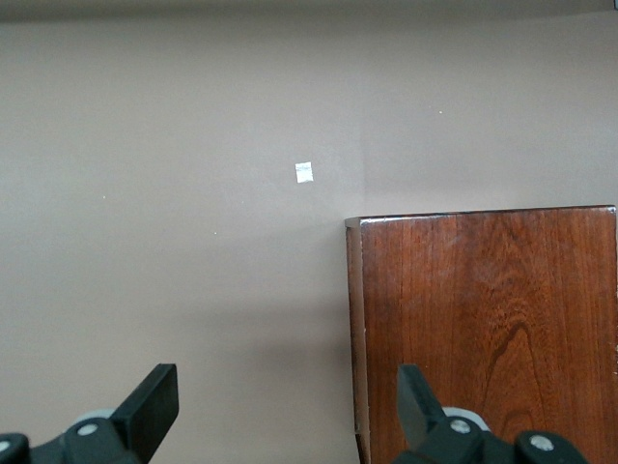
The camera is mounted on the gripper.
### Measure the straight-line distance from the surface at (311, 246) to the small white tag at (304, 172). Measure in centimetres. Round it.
11 centimeters

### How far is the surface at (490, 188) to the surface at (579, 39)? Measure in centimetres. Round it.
27 centimeters

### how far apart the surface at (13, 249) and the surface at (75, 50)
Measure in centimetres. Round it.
32 centimeters

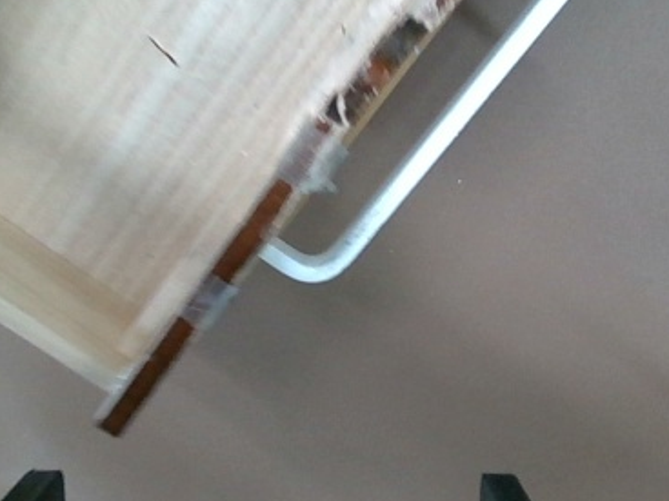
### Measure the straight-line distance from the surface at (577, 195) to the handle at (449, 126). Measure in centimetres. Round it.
18 centimeters

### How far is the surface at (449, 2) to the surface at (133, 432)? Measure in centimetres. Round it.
38 centimeters

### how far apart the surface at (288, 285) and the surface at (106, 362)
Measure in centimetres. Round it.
17 centimeters

